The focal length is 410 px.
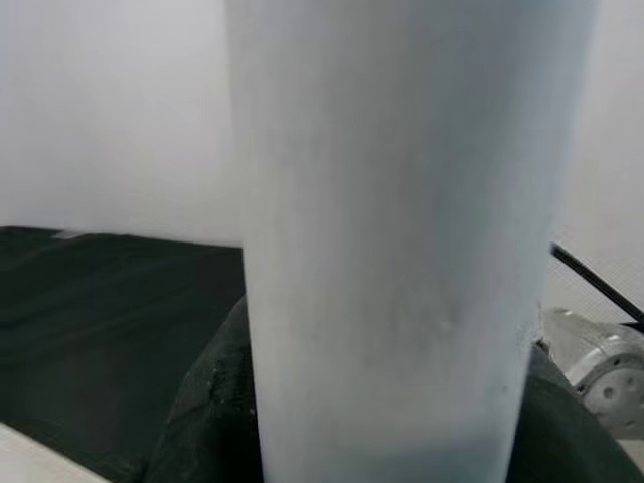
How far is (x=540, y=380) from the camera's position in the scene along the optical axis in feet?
0.23

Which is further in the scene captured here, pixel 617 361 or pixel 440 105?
pixel 617 361

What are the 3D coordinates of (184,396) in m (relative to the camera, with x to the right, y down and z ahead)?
(-0.023, 0.025, 0.067)

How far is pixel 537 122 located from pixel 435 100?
0.02 meters

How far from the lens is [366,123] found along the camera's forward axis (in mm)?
52

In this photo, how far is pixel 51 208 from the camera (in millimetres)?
819

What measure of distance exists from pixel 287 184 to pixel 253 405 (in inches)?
1.38

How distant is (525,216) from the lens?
61mm

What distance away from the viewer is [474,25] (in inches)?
1.91

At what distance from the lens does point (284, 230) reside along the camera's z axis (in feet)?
0.20

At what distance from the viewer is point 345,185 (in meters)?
0.06

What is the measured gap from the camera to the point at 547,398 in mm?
68

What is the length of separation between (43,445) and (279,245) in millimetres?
431

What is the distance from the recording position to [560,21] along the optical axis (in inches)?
2.17

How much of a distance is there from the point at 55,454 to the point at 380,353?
411mm

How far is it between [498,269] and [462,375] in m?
0.02

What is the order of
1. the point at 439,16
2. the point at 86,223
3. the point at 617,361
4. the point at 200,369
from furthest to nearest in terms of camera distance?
the point at 86,223, the point at 617,361, the point at 200,369, the point at 439,16

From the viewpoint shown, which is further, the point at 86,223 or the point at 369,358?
the point at 86,223

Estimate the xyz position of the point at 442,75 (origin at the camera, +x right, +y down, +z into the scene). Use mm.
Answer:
(14, -20, 50)

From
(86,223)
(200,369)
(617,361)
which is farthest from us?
(86,223)

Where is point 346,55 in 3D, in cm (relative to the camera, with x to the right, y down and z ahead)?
(0.3, -2.3, 5.0)

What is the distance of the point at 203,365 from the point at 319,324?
24mm

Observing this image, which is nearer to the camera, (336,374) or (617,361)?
(336,374)
